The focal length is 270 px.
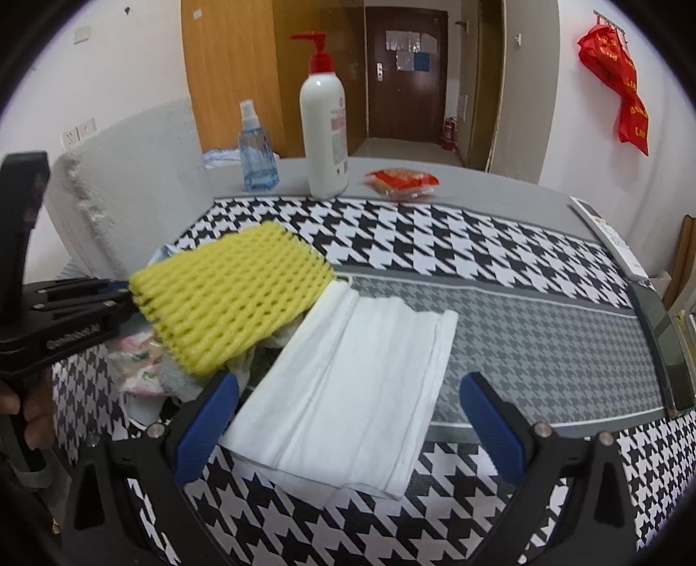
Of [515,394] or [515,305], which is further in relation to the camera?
[515,305]

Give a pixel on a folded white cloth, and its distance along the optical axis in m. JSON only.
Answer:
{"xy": [348, 392], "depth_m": 0.131}

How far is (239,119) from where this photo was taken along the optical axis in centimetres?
112.5

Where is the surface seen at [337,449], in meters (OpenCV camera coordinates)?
(-0.005, 0.074, 0.113)

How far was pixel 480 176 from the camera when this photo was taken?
35.2 cm

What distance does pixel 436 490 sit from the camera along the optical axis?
0.321 feet

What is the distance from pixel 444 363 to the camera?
0.144 meters

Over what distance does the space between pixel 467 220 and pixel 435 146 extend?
354.2 centimetres

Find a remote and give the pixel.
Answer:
(609, 235)

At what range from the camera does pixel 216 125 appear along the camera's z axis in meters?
1.162

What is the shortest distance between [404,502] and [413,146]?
355.5 centimetres

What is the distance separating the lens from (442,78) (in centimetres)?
239.5

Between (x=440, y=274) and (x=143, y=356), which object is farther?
(x=440, y=274)

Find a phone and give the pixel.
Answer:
[665, 340]

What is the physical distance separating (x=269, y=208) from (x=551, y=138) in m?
1.238

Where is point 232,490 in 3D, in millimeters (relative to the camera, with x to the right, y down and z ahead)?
(-59, 98, 99)

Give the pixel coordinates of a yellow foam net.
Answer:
(230,300)

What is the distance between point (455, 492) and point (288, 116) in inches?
60.47

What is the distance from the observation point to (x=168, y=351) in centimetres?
9.8

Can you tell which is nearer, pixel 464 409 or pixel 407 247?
pixel 464 409

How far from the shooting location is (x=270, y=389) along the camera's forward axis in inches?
4.63
